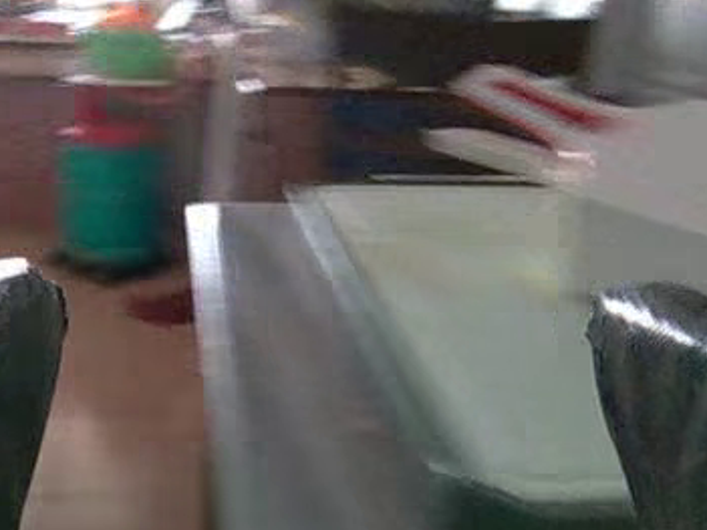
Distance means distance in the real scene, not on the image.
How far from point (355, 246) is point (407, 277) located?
0.167 feet

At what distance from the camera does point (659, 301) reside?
0.303 feet

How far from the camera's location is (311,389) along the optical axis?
0.329m

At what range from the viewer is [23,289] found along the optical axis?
87mm

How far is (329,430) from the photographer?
300 millimetres

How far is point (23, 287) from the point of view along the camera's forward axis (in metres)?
0.087

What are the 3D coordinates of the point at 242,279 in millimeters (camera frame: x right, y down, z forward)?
(-61, 7, 444)

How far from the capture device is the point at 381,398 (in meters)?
0.314

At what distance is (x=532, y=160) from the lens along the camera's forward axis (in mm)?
472

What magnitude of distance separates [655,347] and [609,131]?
0.370 meters

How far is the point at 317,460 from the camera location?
28.1 cm

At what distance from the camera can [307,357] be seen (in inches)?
14.05

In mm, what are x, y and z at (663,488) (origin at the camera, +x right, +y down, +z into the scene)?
(32, 23, 88)

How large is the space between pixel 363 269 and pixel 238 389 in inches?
4.23

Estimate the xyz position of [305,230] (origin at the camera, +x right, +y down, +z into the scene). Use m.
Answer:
(-0.031, -0.022, 0.516)

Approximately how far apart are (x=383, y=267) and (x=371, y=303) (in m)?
0.047
